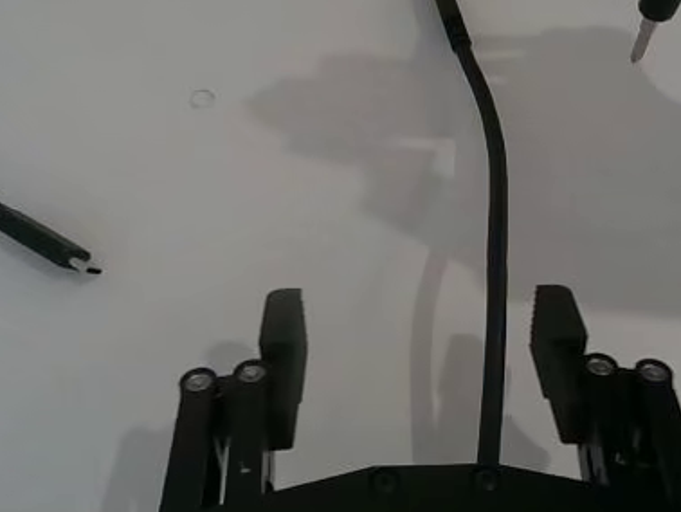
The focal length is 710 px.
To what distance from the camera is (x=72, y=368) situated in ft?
0.703

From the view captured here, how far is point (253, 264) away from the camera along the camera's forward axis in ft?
0.738

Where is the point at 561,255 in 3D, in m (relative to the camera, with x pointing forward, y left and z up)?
(0.219, -0.070, 0.000)

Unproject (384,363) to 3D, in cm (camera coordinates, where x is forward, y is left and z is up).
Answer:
(20.9, -1.3, -3.1)

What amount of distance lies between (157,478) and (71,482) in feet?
0.077

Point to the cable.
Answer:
[499,219]

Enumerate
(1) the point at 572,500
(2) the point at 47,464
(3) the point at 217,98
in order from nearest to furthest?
(1) the point at 572,500
(2) the point at 47,464
(3) the point at 217,98

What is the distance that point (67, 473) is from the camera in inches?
7.92

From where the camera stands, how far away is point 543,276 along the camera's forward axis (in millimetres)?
217

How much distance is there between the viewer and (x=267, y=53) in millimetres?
265

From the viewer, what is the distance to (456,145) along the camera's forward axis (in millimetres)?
242

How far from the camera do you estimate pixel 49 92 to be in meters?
0.257

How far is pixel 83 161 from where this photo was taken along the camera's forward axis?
0.243 meters

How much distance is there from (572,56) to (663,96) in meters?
0.036

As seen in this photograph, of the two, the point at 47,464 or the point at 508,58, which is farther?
the point at 508,58

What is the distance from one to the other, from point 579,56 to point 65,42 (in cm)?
19.0

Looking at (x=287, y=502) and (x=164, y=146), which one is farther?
(x=164, y=146)

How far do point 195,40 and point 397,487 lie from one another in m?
0.205
